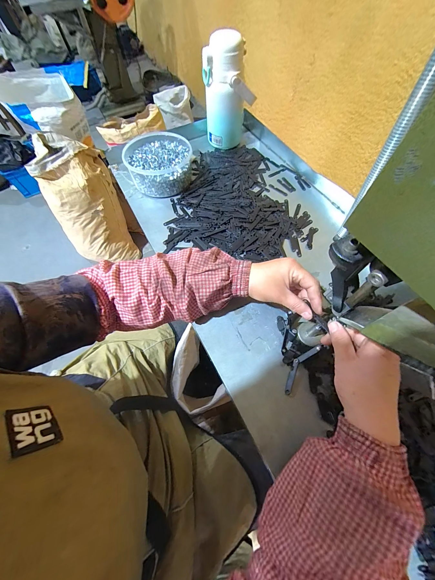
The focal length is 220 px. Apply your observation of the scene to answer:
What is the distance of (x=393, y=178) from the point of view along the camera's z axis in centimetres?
11.6

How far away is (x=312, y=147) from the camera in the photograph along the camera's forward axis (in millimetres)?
1341

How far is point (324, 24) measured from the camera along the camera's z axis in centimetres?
104.4

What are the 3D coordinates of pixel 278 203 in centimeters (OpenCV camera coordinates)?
(13.7, -19.4, 48.8)

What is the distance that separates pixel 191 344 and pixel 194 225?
1.109 feet

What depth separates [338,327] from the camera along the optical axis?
28.1 cm

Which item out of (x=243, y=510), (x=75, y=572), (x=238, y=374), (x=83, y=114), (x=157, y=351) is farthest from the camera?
(x=83, y=114)

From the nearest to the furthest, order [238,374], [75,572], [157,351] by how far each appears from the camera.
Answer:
[75,572] → [238,374] → [157,351]

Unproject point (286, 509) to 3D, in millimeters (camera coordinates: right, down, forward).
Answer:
(71, 226, 225)

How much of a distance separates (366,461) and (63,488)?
0.261m

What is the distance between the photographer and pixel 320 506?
0.665 ft

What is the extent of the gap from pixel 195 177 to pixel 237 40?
0.260 m

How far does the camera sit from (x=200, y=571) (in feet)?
1.195

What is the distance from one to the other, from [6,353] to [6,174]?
2.059m

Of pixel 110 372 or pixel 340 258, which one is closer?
pixel 340 258

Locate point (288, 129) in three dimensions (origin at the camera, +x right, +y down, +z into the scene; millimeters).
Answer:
(475, -1070, 1458)

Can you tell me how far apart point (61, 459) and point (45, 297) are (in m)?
0.168

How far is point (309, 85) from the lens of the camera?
3.913 ft

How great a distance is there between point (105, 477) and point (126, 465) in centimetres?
3.8

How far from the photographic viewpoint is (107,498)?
203 mm

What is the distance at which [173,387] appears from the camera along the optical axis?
544 millimetres

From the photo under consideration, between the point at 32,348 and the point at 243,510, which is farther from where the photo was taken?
the point at 243,510

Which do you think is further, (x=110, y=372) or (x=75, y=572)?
(x=110, y=372)
